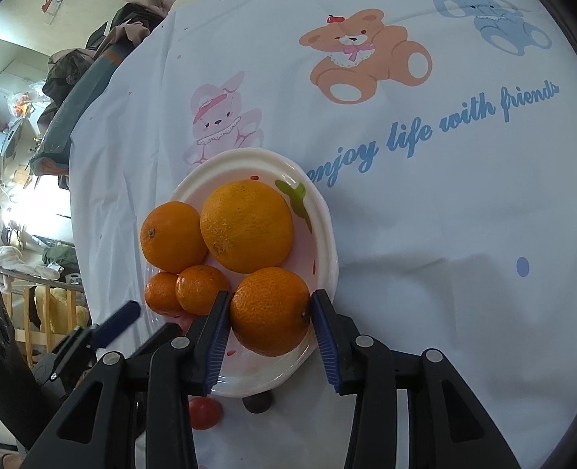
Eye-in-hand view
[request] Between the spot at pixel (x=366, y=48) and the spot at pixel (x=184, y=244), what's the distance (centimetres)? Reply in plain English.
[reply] Somewhere around 22.7 cm.
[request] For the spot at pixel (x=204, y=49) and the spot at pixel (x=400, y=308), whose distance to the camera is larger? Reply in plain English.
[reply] the spot at pixel (x=204, y=49)
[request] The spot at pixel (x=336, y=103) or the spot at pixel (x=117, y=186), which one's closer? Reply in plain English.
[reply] The spot at pixel (x=336, y=103) is nearer the lens.
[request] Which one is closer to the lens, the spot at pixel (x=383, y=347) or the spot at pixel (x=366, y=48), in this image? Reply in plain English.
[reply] It's the spot at pixel (x=383, y=347).
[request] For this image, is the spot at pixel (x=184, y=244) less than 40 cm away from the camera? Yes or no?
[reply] Yes.
